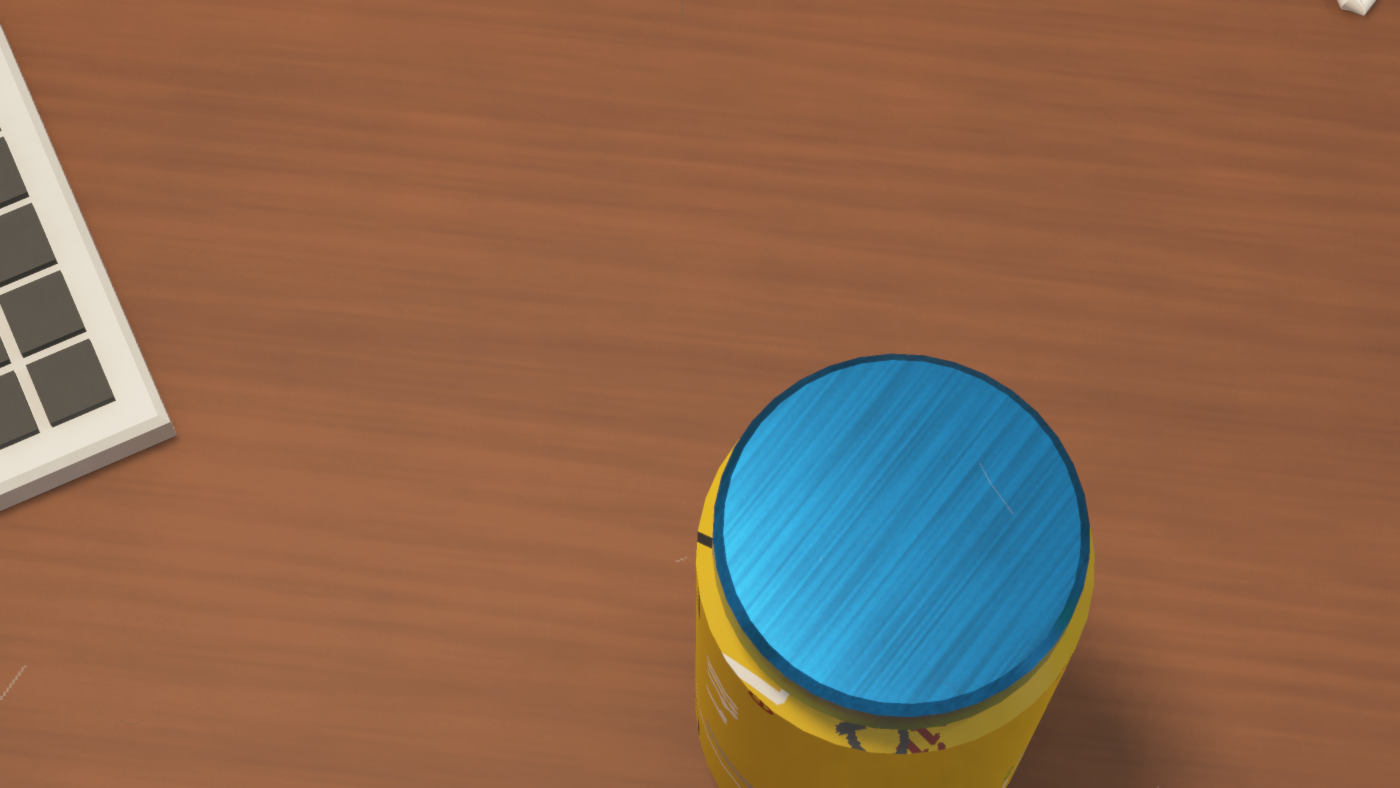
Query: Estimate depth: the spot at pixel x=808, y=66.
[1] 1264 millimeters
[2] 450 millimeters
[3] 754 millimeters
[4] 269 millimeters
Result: [3]
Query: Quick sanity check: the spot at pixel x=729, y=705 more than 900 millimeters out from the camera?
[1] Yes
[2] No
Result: [2]
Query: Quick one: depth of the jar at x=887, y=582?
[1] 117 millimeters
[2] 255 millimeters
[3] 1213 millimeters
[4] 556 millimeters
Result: [4]
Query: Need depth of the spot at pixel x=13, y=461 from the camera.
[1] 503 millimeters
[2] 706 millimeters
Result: [2]
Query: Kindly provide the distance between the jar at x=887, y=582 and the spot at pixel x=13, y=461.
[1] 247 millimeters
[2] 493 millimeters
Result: [1]
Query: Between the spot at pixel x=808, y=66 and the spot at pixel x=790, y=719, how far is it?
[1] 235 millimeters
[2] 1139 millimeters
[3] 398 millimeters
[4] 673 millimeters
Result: [1]
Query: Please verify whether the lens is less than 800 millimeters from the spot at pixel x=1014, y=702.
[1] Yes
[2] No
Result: [1]
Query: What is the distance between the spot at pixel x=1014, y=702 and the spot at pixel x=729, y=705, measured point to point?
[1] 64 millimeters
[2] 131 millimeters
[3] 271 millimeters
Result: [1]
